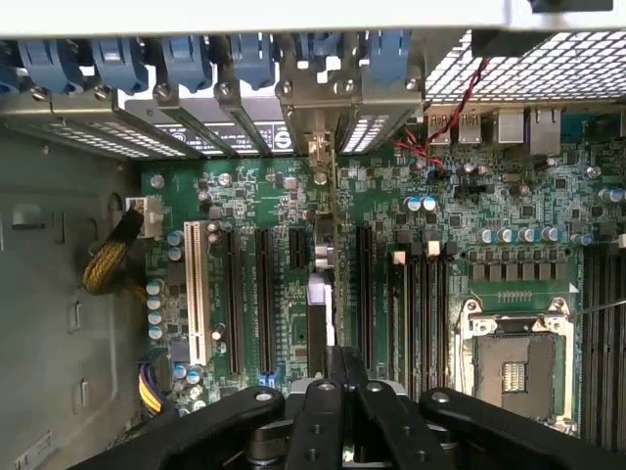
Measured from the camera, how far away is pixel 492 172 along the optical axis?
0.777ft

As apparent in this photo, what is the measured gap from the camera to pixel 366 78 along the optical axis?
4.89 inches

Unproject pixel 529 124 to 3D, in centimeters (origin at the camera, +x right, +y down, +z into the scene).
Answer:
(11.8, -6.2, 20.6)

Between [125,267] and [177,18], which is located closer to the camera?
[177,18]

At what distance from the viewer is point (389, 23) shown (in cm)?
8.5

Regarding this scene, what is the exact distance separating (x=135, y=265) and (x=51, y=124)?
0.113 metres

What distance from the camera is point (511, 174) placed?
0.771 feet

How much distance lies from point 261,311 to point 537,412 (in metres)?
0.188

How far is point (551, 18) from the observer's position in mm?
86

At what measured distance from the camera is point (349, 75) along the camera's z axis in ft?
0.411

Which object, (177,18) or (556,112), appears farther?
(556,112)

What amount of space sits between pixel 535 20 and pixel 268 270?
7.18 inches

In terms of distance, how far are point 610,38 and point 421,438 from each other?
5.51 inches

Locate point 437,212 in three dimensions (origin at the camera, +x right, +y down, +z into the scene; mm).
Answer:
(78, -16, 239)

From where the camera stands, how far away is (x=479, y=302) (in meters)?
0.241

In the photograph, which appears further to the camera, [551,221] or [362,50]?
[551,221]

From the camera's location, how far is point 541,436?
0.083 metres

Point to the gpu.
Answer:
[321, 295]
